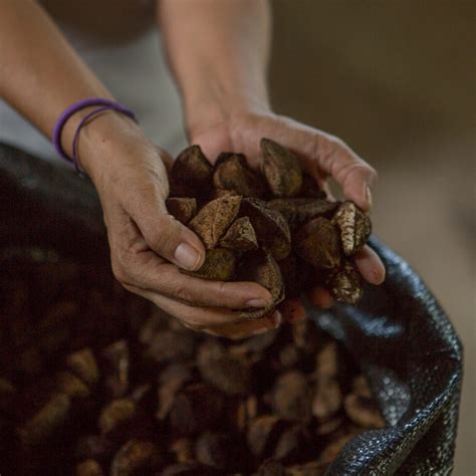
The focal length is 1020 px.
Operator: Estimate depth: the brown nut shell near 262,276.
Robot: 69.8 cm
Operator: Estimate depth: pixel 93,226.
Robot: 94.2 cm
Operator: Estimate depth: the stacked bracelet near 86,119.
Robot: 82.1 cm
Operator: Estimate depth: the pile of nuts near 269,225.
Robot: 70.9 cm
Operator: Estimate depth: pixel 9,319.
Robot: 87.4 cm
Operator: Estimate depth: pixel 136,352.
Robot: 86.9 cm
